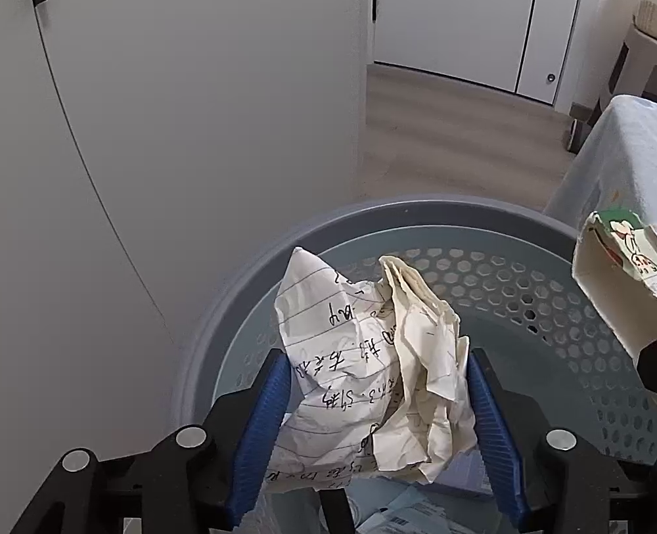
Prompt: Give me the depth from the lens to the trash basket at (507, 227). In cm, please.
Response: 23.4 cm.

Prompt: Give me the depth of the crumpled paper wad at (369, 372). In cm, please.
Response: 10.2 cm.

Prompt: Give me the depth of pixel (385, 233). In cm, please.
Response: 24.9 cm.

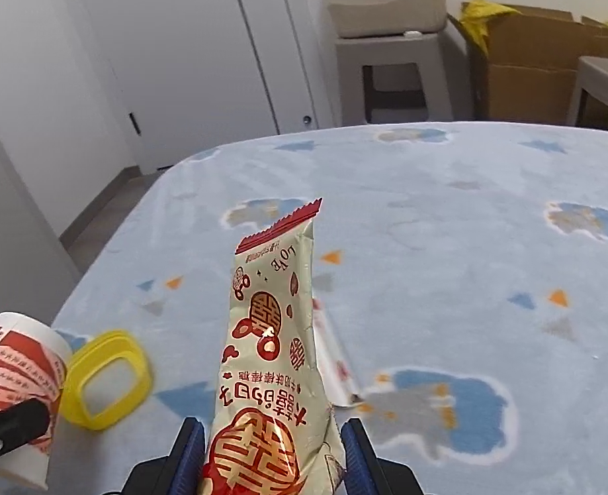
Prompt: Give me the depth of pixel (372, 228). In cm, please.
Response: 33.0 cm.

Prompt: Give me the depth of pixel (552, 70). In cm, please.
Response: 84.4 cm.

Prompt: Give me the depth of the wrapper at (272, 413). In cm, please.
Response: 10.8 cm.

